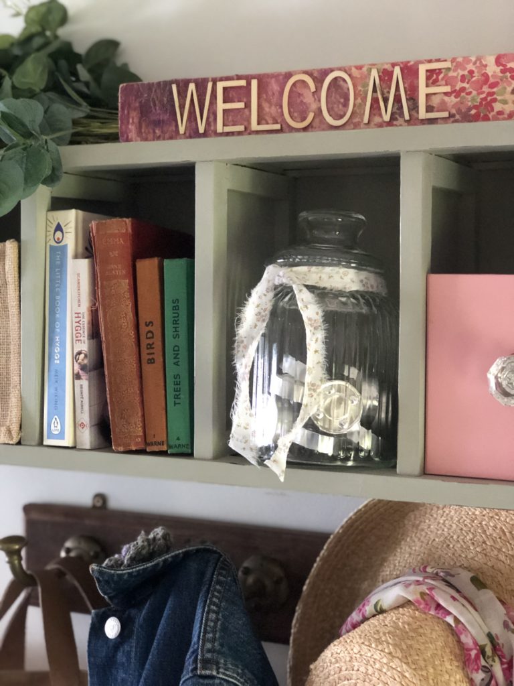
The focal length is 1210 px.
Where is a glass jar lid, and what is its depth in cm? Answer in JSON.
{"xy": [330, 242], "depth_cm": 93.4}
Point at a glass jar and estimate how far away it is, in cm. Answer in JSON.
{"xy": [321, 354], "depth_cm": 86.9}
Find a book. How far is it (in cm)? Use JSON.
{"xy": [122, 314], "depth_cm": 93.6}
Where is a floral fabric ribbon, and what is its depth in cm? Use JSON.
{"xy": [312, 338], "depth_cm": 86.4}
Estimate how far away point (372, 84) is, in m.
0.871
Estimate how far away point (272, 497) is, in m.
1.105
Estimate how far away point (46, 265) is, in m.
0.966
